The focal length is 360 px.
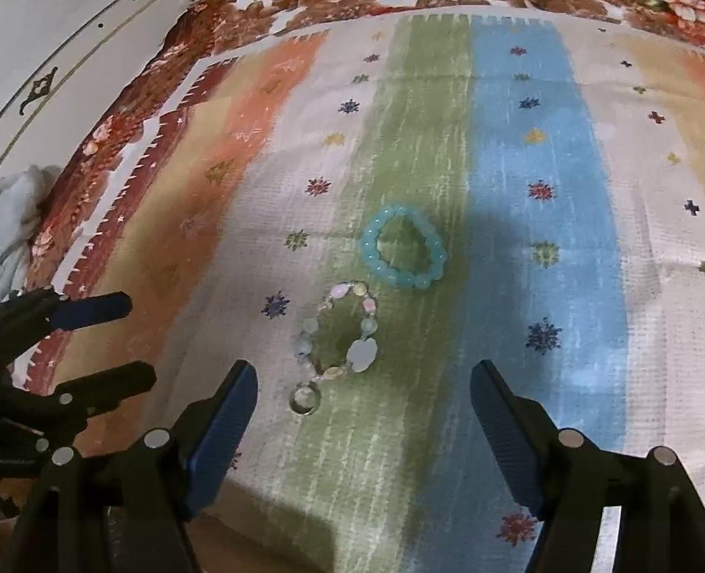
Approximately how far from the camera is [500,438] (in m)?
0.089

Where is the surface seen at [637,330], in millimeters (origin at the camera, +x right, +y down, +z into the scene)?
(183, 30, 176)

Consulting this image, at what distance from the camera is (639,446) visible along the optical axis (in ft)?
0.476

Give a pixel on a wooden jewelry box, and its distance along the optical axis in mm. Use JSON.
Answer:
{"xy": [261, 570], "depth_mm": 153}

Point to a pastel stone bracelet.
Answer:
[340, 336]

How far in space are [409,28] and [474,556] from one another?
0.582 meters

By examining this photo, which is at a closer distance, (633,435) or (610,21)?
(633,435)

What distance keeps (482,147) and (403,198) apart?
8.7cm

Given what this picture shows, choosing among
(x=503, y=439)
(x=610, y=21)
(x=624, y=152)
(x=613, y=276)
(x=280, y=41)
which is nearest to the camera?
(x=503, y=439)

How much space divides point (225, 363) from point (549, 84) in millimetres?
411

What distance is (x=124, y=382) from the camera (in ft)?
0.465

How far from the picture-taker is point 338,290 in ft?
0.825

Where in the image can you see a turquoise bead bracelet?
[404,253]

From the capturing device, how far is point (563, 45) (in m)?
0.317

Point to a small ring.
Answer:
(305, 399)

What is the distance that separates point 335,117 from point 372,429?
1.007 feet

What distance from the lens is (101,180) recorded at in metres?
0.480

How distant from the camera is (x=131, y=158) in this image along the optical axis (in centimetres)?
47.9

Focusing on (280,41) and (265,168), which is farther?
(280,41)

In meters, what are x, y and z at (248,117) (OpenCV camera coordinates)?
(-0.134, -0.213, 0.406)

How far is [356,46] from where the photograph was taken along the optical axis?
0.420 metres
